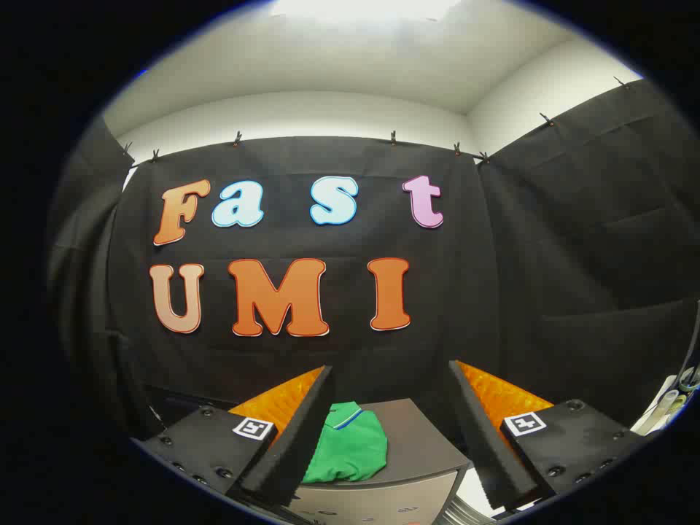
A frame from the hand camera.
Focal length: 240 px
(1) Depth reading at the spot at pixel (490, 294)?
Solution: Approximately 108.7 cm.
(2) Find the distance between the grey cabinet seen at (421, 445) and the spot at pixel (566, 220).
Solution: roughly 114.4 cm
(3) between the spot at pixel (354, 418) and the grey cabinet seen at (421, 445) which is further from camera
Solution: The spot at pixel (354, 418), I'd say.
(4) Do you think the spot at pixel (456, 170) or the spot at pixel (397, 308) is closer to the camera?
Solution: Closer: the spot at pixel (397, 308)
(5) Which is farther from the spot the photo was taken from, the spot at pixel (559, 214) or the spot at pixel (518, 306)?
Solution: The spot at pixel (518, 306), it's more distant.
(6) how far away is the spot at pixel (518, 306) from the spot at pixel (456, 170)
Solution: Roughly 99.5 cm in a straight line.
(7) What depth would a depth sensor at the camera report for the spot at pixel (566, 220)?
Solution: It's roughly 73.9 cm from the lens.
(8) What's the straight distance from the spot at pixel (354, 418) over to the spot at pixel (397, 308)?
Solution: Close to 64.1 cm.
